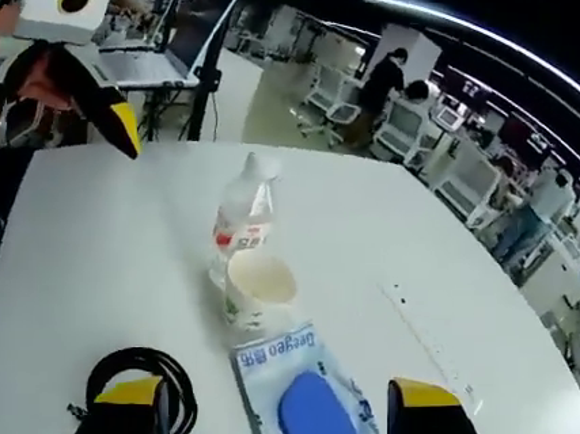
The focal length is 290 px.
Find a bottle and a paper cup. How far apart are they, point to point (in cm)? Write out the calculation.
Bottle: at (246, 212), depth: about 27.7 cm
Paper cup: at (261, 284), depth: about 28.3 cm
Gap in the image plane: about 7.2 cm
Depth gap = 28.3 - 27.7 = 0.6 cm
Straight-line distance = sqrt(gap in the image plane^2 + depth gap^2) = sqrt(7.2^2 + 0.6^2) = 7.2 cm
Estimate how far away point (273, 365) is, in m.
0.29
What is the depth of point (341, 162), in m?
0.81
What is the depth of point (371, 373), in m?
0.33
